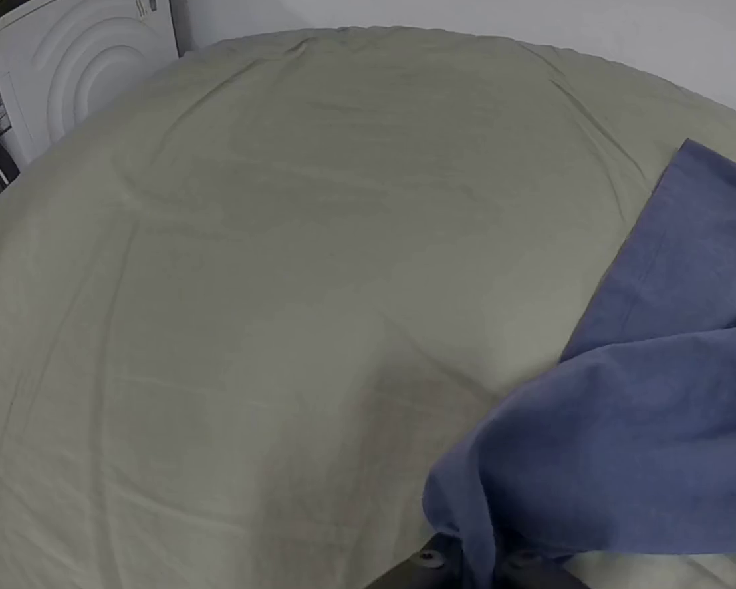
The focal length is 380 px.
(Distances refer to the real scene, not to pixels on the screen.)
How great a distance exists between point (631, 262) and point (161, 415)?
25.2cm

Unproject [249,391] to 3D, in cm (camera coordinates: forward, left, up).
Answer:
(15.3, 5.1, -3.8)

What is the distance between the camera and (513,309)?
163 millimetres

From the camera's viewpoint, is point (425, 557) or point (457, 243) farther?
point (457, 243)

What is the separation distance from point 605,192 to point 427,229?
0.137 metres

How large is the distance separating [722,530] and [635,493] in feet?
0.163

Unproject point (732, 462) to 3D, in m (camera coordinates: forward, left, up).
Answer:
(0.094, -0.150, -0.066)

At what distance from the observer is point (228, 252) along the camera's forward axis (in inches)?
8.36

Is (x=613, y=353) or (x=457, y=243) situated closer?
(x=613, y=353)

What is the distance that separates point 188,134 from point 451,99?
0.863 feet

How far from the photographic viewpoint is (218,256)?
21.2 cm

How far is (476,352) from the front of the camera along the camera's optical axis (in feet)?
0.491

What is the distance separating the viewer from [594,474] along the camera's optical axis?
4.17 inches

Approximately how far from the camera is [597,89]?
0.419 meters

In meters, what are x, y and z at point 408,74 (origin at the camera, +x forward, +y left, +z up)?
(0.419, -0.032, 0.269)

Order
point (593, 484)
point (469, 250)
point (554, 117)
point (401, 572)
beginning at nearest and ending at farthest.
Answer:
1. point (401, 572)
2. point (593, 484)
3. point (469, 250)
4. point (554, 117)

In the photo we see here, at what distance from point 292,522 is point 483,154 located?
0.847ft

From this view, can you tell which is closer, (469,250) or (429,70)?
(469,250)

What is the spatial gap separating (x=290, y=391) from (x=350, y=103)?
29.9cm

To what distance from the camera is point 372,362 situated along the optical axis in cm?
15.4

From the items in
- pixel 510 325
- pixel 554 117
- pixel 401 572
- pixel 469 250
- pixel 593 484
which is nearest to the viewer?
pixel 401 572

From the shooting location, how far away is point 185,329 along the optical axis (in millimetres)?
180

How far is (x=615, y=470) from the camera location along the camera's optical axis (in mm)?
105
